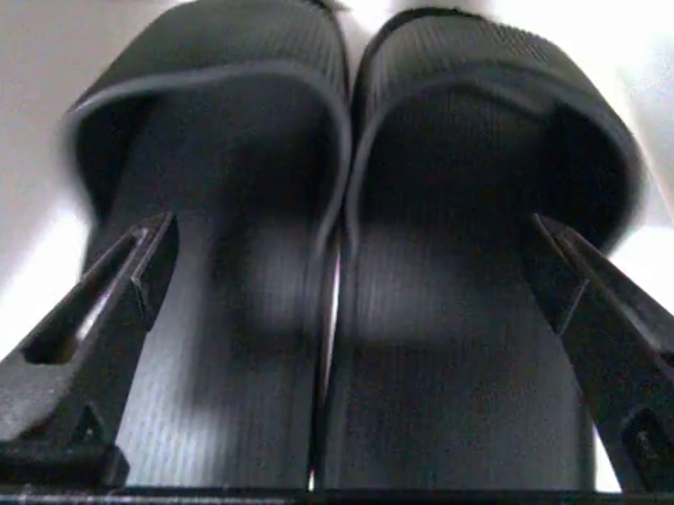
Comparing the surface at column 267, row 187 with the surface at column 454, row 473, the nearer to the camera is the surface at column 454, row 473.
